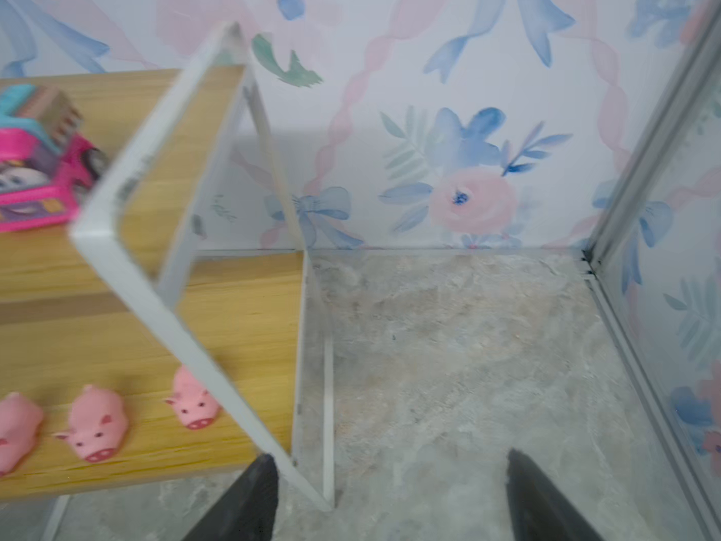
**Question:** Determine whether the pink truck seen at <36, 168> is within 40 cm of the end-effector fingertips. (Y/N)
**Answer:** Y

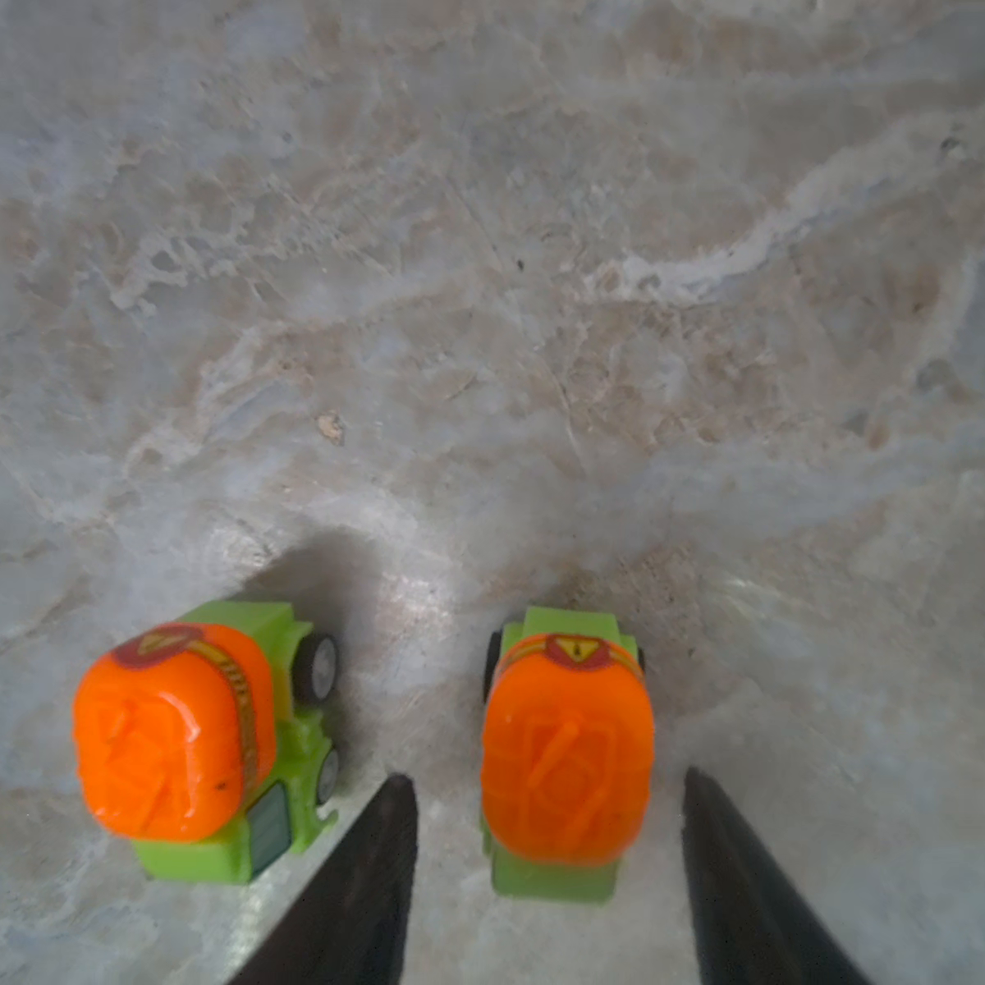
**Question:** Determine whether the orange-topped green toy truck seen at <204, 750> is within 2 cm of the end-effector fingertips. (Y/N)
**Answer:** N

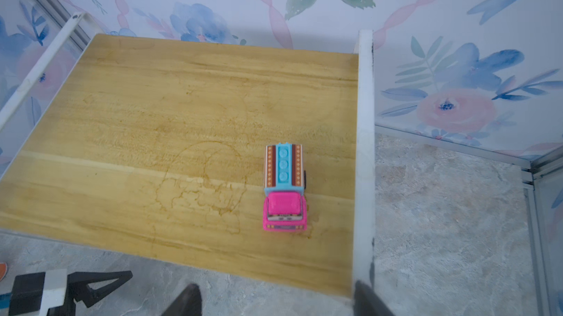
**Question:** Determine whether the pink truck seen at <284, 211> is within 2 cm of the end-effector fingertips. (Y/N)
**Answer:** N

